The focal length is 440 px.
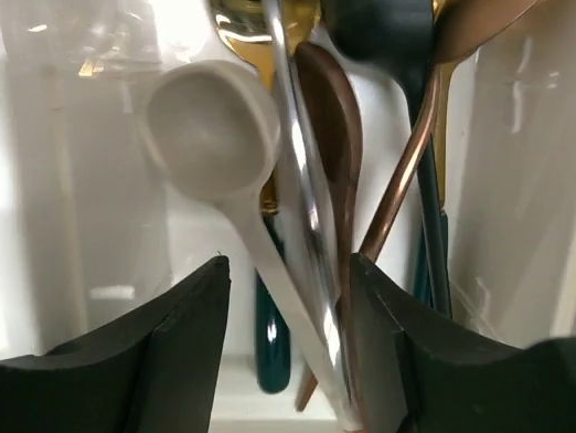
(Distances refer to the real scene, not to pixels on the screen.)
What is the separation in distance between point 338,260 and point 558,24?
104 millimetres

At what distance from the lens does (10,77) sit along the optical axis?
83mm

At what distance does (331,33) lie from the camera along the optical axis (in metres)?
0.140

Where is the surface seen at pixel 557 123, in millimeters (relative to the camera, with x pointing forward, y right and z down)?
(116, 75, -26)

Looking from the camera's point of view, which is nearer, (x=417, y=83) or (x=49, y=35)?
(x=49, y=35)

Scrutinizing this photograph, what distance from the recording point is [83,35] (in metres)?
0.109

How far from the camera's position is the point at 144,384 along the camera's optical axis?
72 millimetres

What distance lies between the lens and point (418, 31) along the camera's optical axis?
0.123m

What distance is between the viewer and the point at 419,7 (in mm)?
119

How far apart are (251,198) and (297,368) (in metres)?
0.093

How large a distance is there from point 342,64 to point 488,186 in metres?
0.070

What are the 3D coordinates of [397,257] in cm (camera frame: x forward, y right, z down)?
(18.5, 4.7, 1.8)

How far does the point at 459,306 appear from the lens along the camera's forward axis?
0.174 m

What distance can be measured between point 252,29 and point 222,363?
0.146m

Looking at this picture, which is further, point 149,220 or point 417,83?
point 149,220

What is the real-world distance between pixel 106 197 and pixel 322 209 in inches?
2.97

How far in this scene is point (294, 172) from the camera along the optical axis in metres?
0.159

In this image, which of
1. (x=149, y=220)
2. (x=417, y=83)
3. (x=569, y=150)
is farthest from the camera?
(x=149, y=220)

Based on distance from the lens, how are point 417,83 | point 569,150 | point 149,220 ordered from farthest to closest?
point 149,220
point 417,83
point 569,150

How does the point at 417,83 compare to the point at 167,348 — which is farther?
the point at 417,83

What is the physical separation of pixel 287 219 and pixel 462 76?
0.281 ft

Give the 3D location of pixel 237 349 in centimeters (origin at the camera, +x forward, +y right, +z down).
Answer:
(20.3, -2.3, 6.1)

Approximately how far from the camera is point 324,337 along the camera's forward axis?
17.6cm
